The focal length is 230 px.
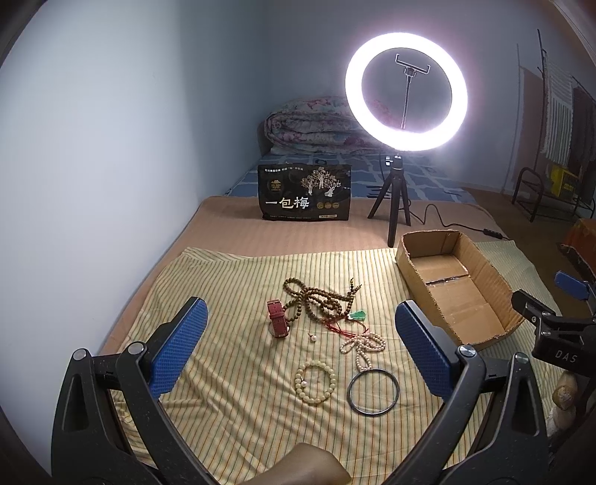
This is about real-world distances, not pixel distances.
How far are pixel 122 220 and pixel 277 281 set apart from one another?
347mm

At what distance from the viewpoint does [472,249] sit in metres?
0.377

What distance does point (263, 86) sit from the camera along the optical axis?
1141 mm

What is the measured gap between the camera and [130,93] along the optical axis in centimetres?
32.1

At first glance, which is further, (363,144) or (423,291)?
(363,144)

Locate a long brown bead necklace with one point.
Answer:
(317,299)

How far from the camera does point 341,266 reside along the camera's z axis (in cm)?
44.7

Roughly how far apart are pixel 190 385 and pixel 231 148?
0.843 metres

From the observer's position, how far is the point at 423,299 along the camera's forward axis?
0.314 meters

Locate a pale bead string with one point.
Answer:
(363, 345)

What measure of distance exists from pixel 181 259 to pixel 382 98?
165.0cm

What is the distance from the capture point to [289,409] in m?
0.230

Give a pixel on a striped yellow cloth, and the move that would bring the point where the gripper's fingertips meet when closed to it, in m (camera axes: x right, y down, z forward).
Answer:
[224, 276], offset (-0.148, 0.046, 0.302)

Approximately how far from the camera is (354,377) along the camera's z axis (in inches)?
10.20

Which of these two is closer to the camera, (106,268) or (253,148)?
(106,268)

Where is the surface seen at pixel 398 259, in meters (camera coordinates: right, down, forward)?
(0.196, 0.046, 0.422)

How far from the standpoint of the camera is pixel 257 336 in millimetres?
324

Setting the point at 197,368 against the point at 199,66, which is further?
the point at 199,66

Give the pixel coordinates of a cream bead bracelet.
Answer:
[316, 381]

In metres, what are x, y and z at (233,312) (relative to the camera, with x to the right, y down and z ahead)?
(-0.109, 0.129, 0.360)

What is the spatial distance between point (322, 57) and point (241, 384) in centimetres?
162.2

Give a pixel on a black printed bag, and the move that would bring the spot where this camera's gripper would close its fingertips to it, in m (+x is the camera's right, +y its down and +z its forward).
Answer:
(304, 192), offset (0.015, -0.143, 0.441)

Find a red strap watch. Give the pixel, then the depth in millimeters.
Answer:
(278, 323), 298 millimeters
